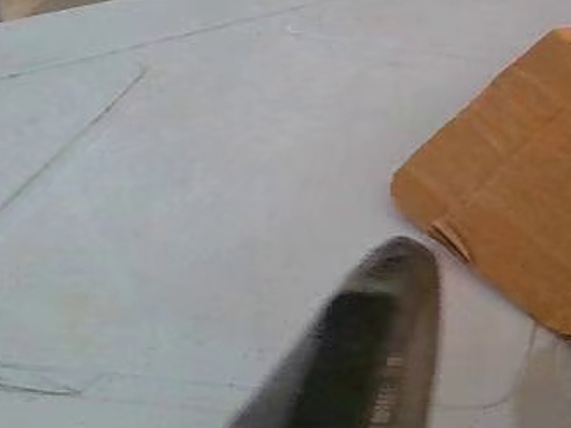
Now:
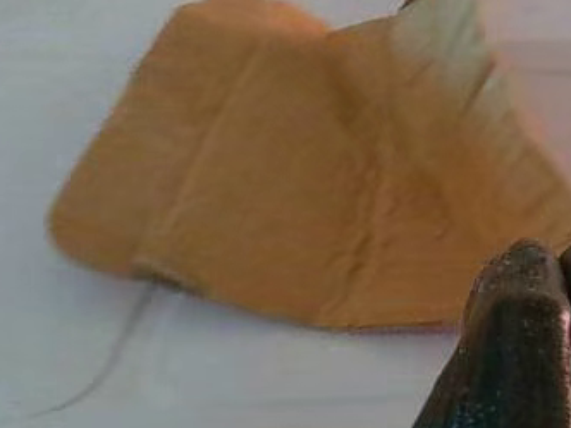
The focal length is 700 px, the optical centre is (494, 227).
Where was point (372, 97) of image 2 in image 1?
out of view
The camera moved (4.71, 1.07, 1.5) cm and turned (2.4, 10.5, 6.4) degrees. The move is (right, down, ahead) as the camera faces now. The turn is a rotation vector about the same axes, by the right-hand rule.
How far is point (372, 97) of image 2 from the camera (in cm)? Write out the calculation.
Match in image 1: out of view, so can't triangulate
Depth by eye: about 16.7 cm
